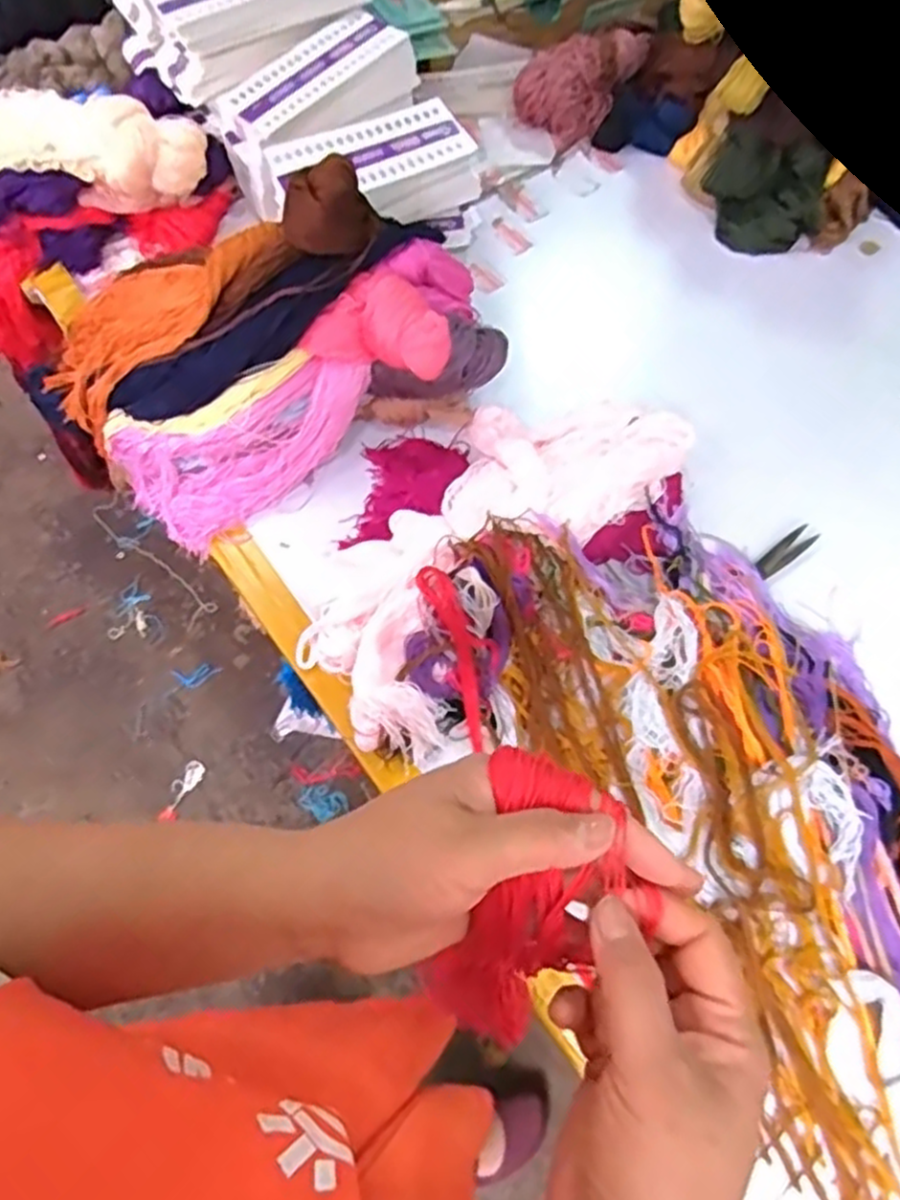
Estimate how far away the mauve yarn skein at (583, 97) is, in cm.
112.9
